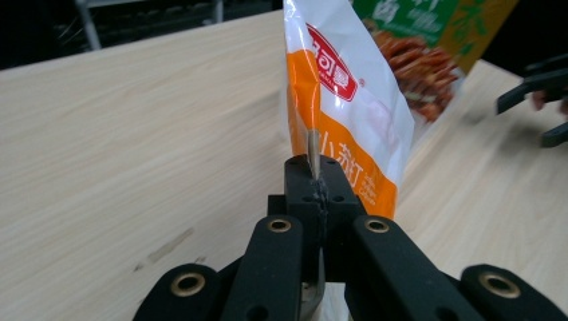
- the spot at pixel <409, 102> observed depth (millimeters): 360
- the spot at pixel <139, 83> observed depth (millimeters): 361
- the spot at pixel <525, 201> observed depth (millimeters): 330
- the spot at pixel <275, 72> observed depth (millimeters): 426
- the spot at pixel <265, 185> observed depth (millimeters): 287
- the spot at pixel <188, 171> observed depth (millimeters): 282
